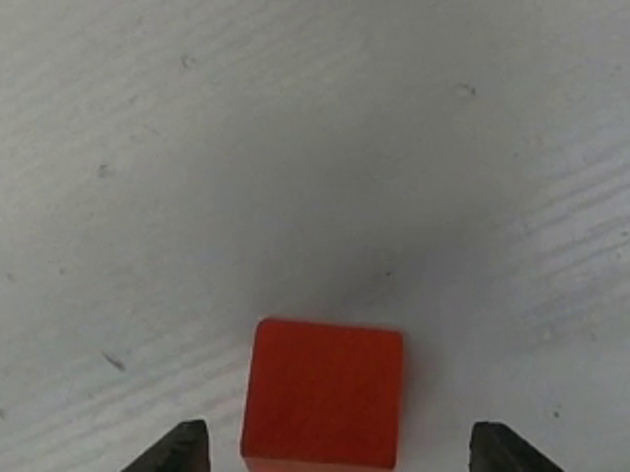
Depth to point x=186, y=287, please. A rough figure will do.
Close to 16 cm.
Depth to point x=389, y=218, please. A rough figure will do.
Close to 16 cm.
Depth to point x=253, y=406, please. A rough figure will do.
Close to 16 cm.
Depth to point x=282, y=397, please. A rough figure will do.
Close to 16 cm.
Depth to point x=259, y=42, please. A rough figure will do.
Close to 15 cm.
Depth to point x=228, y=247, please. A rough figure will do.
Close to 16 cm.
